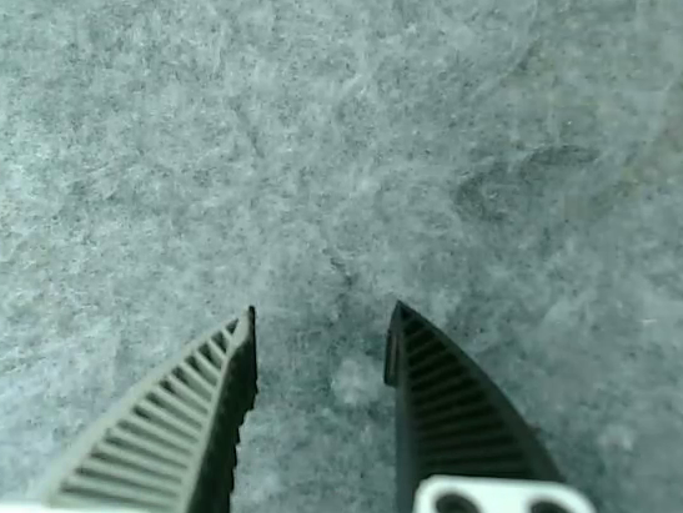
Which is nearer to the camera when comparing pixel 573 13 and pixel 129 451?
pixel 129 451

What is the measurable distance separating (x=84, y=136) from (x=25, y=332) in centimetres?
5.5

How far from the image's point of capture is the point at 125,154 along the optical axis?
15.2 cm

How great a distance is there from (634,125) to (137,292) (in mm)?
137

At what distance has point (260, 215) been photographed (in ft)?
0.484

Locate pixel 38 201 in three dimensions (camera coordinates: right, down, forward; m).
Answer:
(-0.081, -0.015, 0.149)

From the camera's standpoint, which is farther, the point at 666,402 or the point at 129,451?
the point at 666,402

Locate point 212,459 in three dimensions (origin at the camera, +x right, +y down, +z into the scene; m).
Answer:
(-0.021, 0.033, 0.090)

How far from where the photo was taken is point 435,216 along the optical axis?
147 mm

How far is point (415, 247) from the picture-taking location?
145mm

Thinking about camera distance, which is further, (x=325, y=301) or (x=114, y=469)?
(x=325, y=301)

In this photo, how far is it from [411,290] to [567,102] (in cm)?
6.6

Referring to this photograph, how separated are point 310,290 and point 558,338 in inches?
2.45

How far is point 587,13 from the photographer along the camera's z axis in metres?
0.160

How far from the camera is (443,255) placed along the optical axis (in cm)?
14.5

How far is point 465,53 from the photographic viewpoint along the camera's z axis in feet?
0.516

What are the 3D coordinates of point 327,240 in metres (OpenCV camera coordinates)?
(-0.004, -0.004, 0.146)

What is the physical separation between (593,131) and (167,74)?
11.6cm

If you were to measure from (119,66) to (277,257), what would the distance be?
2.82 inches

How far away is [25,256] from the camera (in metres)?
0.146

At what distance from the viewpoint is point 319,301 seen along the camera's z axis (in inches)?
5.60
